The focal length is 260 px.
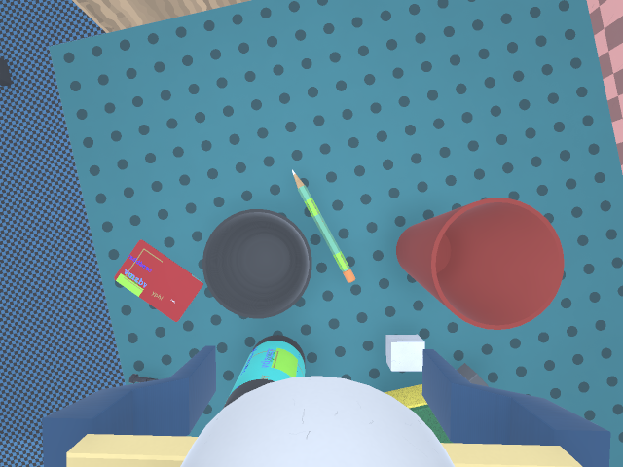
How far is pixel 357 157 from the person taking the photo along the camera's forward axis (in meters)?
0.29

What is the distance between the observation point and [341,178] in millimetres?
287

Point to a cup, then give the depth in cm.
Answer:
[487,262], 23.2 cm

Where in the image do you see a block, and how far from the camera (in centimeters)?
(405, 352), 26.9 centimeters

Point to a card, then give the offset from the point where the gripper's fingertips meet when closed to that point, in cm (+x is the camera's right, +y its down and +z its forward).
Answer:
(159, 280), offset (-17.1, -0.2, 18.7)

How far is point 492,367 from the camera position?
288mm

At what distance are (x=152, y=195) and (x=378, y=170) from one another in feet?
0.82

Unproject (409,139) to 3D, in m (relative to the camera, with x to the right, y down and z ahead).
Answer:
(0.107, -0.103, 0.286)

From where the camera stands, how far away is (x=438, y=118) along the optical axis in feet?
0.94

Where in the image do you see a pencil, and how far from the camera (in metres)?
(324, 230), 0.279 metres

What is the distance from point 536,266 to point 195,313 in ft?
1.03

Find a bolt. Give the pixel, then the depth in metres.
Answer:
(138, 378), 0.284 metres

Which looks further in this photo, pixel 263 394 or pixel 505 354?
pixel 505 354

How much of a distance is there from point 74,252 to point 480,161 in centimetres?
160.4

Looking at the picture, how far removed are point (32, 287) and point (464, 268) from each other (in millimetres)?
1762

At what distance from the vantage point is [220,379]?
291 millimetres

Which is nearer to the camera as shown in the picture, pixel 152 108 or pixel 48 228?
pixel 152 108

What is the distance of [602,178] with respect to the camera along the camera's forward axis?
0.28 metres

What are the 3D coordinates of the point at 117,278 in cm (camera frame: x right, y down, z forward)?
(-21.5, 5.0, 28.9)

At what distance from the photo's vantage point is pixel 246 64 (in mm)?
287

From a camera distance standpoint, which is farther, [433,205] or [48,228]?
[48,228]

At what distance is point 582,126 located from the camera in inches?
11.21

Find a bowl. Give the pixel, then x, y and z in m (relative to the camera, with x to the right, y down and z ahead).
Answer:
(257,264), at (-0.059, 0.033, 0.285)
